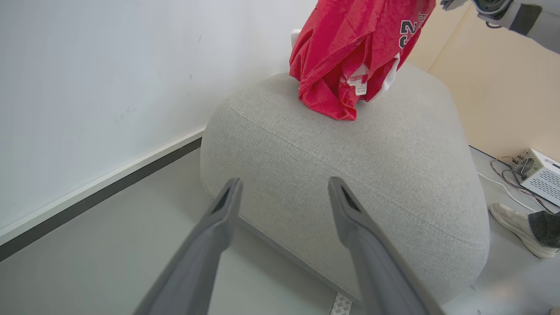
For the white sewn-in label at (359, 84) and the point at (475, 58), whose distance to the camera is larger?
The point at (475, 58)
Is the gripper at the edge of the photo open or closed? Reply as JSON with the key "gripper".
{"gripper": "open"}
I'd like to know which is nearer the camera: the point at (495, 151) or the point at (227, 208).
The point at (227, 208)
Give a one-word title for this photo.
Jersey
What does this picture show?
A gripper's two grey fingers point toward a rounded light grey seat with a red garment on top, on a grey floor beside a white wall, with part of a person's foot and a white device at the right.
How far away from the viewer does the seat at (350, 175) sit?
13.2 inches
How far away from the viewer does the jersey at (346, 57) sit?
13.3 inches
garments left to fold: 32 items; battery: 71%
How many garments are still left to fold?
There are 32 items left to fold.
